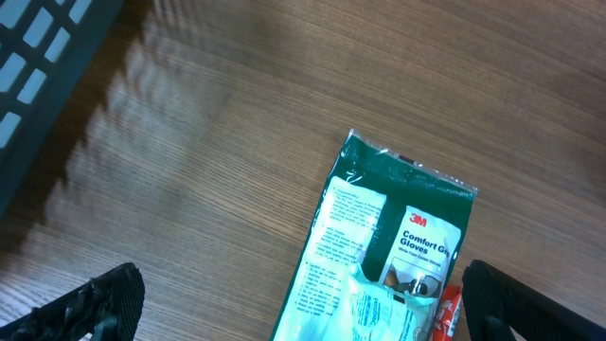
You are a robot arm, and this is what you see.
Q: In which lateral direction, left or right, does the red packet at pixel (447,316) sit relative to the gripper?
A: Right, I think.
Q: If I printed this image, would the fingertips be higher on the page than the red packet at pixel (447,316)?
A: Yes.
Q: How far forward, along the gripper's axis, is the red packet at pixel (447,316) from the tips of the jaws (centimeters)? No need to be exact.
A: Roughly 10 centimeters.
